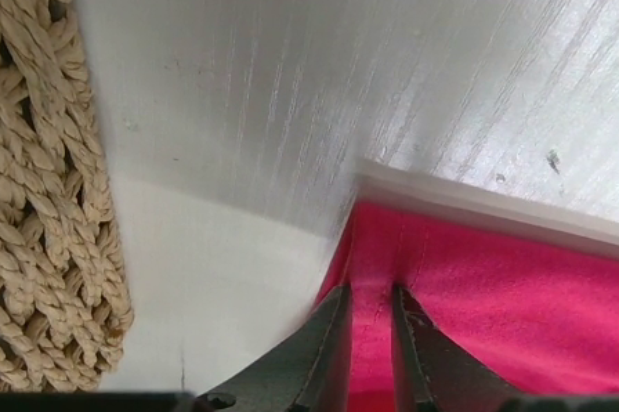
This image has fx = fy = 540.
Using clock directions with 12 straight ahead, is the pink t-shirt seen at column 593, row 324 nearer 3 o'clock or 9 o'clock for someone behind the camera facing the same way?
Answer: 3 o'clock
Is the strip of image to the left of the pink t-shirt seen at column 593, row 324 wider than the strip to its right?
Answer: yes
